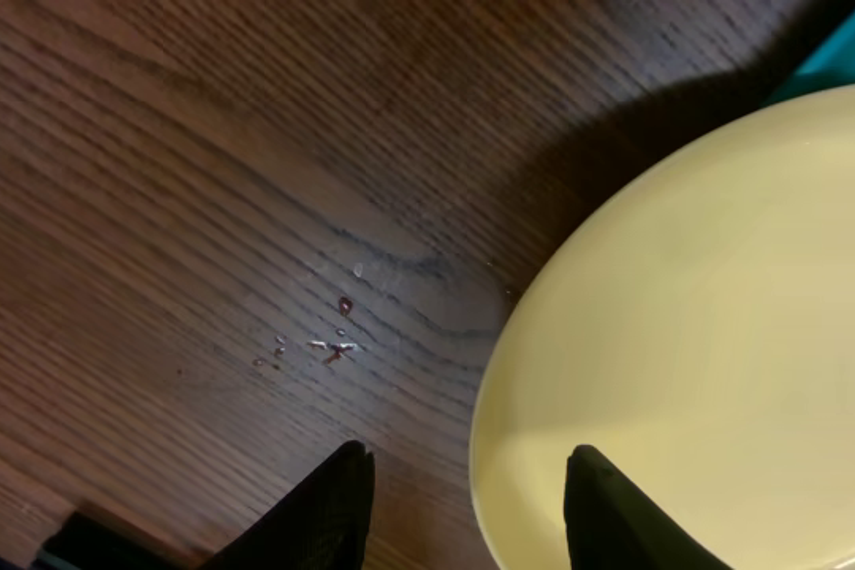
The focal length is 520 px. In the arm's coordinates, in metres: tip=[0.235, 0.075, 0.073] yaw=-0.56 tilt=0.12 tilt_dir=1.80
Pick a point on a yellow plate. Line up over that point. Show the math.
Yellow plate: pixel (740, 326)
Where the gripper would land: (489, 301)
Offset right in the picture ≈ 0.075 m
Offset up in the picture ≈ 0.001 m
Picture right, in the arm's axes = (cos(yaw), sin(yaw)) = (cos(-0.56), sin(-0.56)) = (0.847, -0.531)
Picture up, in the arm's axes = (-sin(yaw), cos(yaw)) = (0.531, 0.847)
Move = offset right × picture right + offset up × picture up = 0.075 × (0.847, -0.531) + 0.001 × (0.531, 0.847) = (0.064, -0.039) m
New position = tip + move = (0.235, 0.075) + (0.064, -0.039) = (0.299, 0.036) m
Distance to move = √(0.064² + (-0.039)²) = 0.075 m
Lined up already (within 0.02 m)? 0.075 ≥ 0.02, so no
